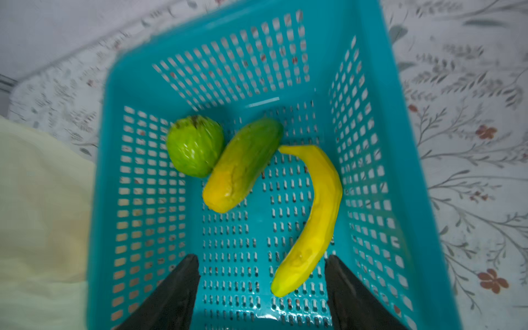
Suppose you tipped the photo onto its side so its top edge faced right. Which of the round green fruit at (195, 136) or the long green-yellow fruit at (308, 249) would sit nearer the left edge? the long green-yellow fruit
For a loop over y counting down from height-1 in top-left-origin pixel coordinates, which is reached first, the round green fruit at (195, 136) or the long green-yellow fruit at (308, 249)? the long green-yellow fruit
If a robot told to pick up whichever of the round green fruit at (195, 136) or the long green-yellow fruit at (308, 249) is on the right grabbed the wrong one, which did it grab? the round green fruit
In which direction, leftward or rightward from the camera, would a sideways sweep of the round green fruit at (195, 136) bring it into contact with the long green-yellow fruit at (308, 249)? rightward
